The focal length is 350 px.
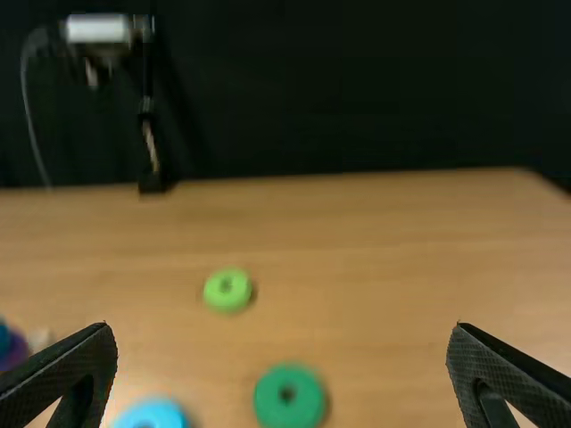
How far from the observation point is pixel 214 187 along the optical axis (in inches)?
24.80

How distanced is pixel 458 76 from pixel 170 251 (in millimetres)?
600

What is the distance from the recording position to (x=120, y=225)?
1.760 feet

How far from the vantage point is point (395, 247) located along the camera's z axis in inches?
18.01

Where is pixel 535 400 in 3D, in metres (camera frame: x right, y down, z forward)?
(0.046, 0.034, 0.062)

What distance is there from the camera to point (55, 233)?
1.733 ft

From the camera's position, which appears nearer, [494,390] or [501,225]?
[494,390]

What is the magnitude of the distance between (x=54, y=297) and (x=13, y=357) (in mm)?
123

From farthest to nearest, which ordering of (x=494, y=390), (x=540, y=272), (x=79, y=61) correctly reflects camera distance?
(x=79, y=61) > (x=540, y=272) > (x=494, y=390)

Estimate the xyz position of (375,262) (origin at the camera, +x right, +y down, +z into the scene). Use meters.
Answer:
(0.120, 0.059, 0.434)

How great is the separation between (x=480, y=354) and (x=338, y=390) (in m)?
0.25

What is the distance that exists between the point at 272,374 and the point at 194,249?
23.4 cm

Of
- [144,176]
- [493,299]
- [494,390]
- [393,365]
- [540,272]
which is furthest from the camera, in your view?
[144,176]

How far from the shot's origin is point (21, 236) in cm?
52.3

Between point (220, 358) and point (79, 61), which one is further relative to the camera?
point (79, 61)

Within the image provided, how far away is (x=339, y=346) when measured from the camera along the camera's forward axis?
13.05 inches

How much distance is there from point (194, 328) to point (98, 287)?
14.7 cm

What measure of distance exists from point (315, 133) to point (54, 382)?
2.233ft

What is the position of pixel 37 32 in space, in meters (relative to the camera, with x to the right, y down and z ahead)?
(-0.437, -0.330, 0.616)

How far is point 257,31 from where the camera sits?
0.62 meters

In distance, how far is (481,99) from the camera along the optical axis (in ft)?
2.17

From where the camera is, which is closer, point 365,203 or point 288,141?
point 365,203

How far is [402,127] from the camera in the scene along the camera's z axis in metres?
0.70
